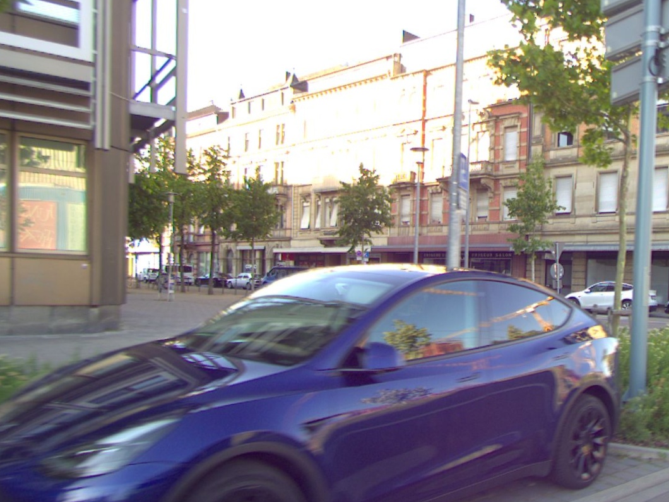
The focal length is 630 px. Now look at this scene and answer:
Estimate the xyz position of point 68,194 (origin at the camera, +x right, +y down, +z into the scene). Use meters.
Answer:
(-4.91, -0.99, 12.78)

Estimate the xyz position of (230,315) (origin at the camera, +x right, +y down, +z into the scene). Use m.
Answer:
(-0.70, 0.43, 4.46)

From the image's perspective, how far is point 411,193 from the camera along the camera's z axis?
44537 mm

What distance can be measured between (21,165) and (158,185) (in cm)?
2660

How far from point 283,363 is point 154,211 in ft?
113

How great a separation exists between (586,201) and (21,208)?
1172 inches

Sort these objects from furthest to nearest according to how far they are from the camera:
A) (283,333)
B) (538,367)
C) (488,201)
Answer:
1. (488,201)
2. (283,333)
3. (538,367)

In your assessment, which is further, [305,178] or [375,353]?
[305,178]

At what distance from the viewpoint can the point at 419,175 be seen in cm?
4406

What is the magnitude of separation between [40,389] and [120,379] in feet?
1.56

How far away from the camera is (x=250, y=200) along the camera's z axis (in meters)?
35.3

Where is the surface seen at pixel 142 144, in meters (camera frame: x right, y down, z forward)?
(-4.54, -2.46, 16.29)

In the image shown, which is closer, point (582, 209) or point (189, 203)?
point (582, 209)

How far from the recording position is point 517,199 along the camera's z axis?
22.0 m

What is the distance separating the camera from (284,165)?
56.6 meters

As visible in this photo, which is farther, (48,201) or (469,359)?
(48,201)

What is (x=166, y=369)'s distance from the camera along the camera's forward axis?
3.37 metres

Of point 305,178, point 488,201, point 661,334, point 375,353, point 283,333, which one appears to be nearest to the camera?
point 375,353

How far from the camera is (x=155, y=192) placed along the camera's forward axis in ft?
120

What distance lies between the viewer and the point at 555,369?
4.22m

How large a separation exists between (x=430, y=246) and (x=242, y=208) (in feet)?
41.9

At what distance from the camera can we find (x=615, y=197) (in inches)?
1310

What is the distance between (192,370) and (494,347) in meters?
1.88
